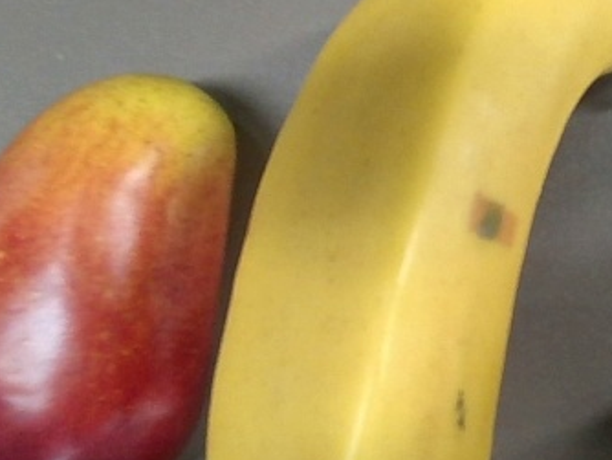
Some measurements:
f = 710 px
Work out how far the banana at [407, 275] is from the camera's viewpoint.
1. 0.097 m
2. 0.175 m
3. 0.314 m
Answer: 1
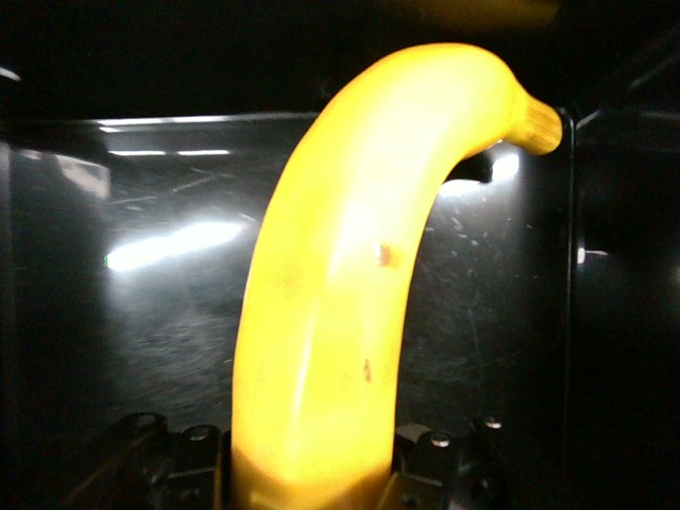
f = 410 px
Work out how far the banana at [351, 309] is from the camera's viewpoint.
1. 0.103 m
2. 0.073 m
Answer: 1
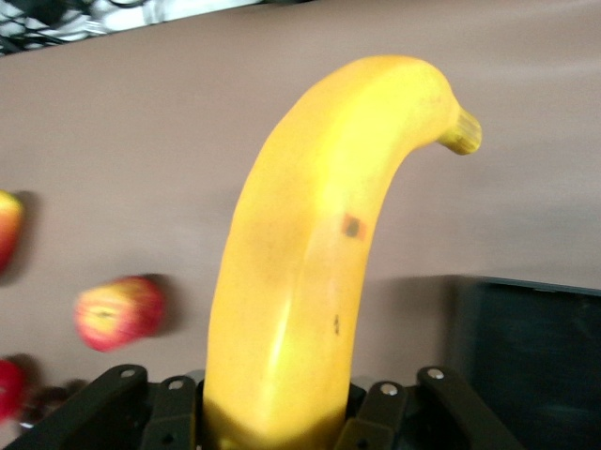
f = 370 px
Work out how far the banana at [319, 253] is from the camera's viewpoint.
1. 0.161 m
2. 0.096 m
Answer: 2
